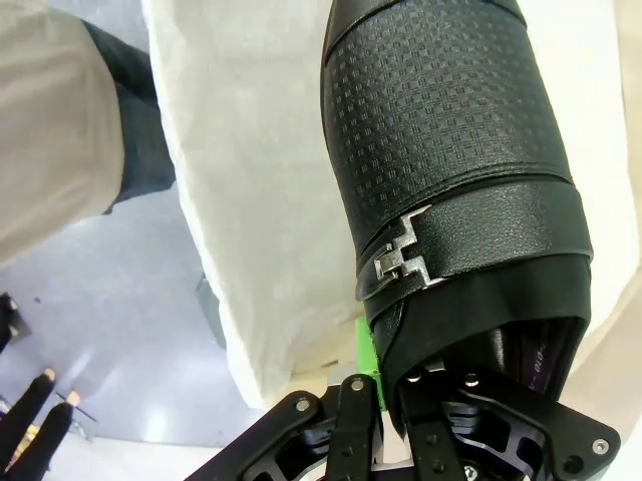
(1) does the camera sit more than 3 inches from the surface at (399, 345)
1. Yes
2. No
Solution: 1
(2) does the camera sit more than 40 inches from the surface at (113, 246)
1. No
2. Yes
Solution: 2
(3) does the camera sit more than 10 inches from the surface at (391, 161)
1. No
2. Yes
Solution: 1
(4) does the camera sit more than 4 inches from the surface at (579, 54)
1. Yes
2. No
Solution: 1
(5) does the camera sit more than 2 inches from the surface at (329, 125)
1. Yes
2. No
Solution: 1
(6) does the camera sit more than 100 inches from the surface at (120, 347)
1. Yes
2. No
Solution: 2
